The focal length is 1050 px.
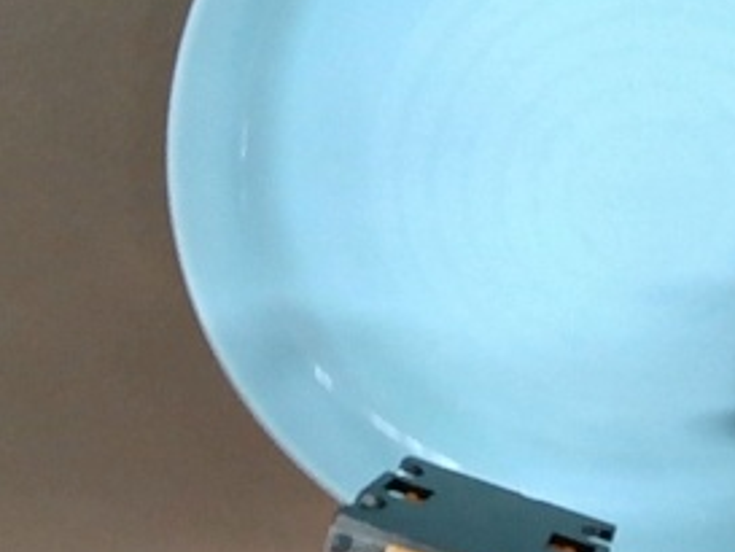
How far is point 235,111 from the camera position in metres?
0.206

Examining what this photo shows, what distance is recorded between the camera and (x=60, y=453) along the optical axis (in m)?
0.263

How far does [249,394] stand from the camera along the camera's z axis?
22.4 centimetres

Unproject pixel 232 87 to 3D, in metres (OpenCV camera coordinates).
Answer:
(-0.025, -0.035, 0.203)

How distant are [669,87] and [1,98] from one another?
13.5cm

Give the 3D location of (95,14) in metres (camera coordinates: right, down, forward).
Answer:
(-0.052, -0.051, 0.213)

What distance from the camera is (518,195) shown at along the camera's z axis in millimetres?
211

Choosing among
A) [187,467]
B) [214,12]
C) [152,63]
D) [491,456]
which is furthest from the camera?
[187,467]

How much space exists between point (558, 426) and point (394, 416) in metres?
0.037

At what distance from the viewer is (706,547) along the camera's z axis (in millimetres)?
230

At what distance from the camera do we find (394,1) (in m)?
0.198

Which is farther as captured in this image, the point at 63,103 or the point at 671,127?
the point at 63,103

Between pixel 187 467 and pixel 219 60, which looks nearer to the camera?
pixel 219 60

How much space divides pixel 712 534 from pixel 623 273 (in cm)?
6.7

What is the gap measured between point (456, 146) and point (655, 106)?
0.040 metres

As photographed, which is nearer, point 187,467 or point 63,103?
point 63,103

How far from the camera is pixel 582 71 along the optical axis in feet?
0.649

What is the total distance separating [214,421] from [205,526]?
33 millimetres

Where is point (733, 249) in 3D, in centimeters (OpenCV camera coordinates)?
(7.5, -0.6, 20.8)

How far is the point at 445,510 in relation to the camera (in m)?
0.135

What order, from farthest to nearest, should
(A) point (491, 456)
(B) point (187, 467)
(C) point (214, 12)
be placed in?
(B) point (187, 467), (A) point (491, 456), (C) point (214, 12)

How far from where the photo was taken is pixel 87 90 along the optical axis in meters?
0.220
